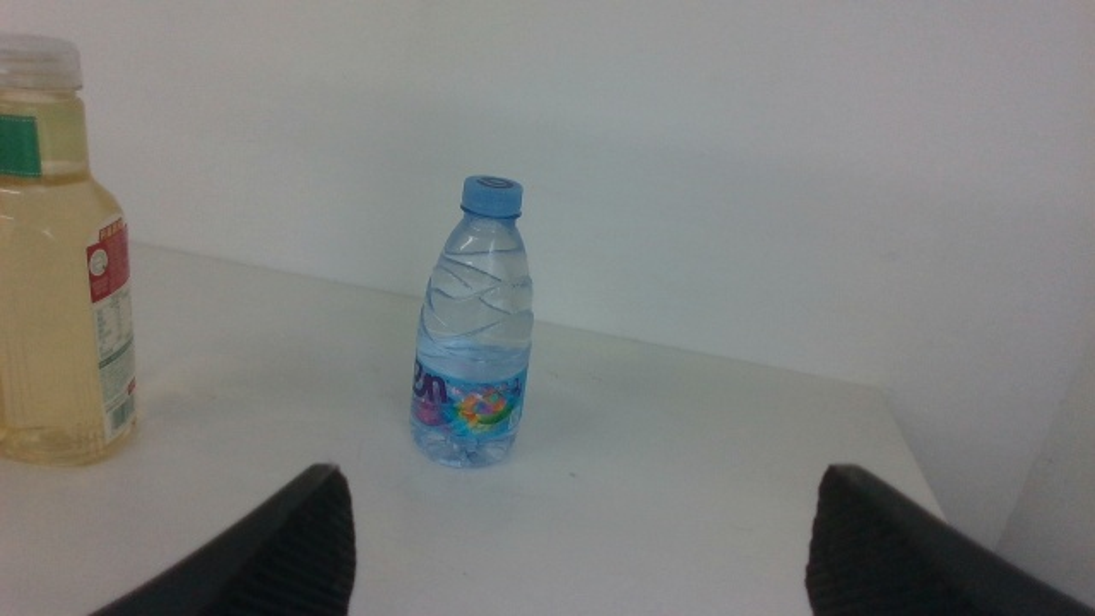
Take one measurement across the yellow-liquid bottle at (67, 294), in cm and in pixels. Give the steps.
True span: about 20.9 cm
Endpoints: (67, 43), (67, 464)
Span in the image = 464 - 43 = 421 px
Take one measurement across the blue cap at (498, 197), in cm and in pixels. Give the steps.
True span: about 3.0 cm
Endpoints: (464, 193), (520, 201)
Span in the image = sqrt((520 - 464)^2 + (201 - 193)^2) = 57 px
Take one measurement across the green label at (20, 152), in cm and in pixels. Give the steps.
True span: about 2.6 cm
Endpoints: (20, 117), (20, 175)
Span in the image = 175 - 117 = 58 px
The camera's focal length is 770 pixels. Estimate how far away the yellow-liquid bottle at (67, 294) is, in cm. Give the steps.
Depth = focal length * true span / span in the image = 770 * 20.9 / 421 = 38.2 cm
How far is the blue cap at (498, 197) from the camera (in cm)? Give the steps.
Depth = focal length * true span / span in the image = 770 * 3.0 / 57 = 40.5 cm
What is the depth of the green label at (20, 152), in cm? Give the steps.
Depth = focal length * true span / span in the image = 770 * 2.6 / 58 = 34.5 cm
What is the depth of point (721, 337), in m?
0.673
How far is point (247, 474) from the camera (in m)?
0.422
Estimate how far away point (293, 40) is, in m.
0.620
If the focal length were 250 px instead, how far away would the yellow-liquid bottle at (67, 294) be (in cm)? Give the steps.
Depth = focal length * true span / span in the image = 250 * 20.9 / 421 = 12.4 cm
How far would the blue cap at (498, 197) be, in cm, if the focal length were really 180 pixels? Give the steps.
Depth = focal length * true span / span in the image = 180 * 3.0 / 57 = 9.5 cm
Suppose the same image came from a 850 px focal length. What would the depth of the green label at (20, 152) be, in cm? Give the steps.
Depth = focal length * true span / span in the image = 850 * 2.6 / 58 = 38.1 cm
